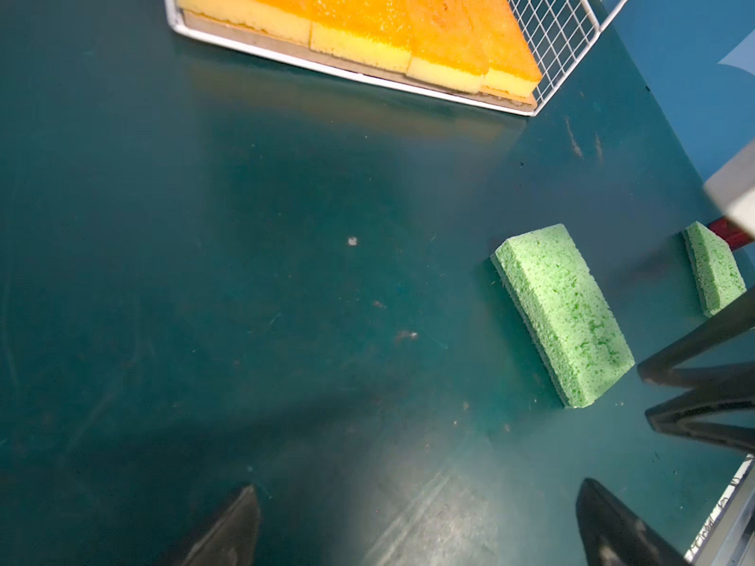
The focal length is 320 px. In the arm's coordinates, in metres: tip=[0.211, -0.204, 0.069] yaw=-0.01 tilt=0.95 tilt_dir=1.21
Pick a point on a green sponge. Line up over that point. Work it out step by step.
Green sponge: pixel (548, 279)
Spot straight below the gripper: (355, 487)
Gap right in the image ≈ 0.119 m
Gap up in the image ≈ 0.115 m
Image right, in the arm's axes = (cos(yaw), sin(yaw)) = (cos(-0.01), sin(-0.01)) = (1.000, -0.010)
Image up, in the arm's axes = (-sin(yaw), cos(yaw)) = (0.010, 1.000)
Move = gap right × image right + gap up × image up = 0.119 × (1.000, -0.010) + 0.115 × (0.010, 1.000) = (0.120, 0.114) m
Goal = tip + move = (0.211, -0.204) + (0.120, 0.114) = (0.331, -0.090) m
Length of the move = √(0.120² + 0.114²) = 0.166 m
Lined up before the move (within 0.02 m)? 0.166 ≥ 0.02, so no
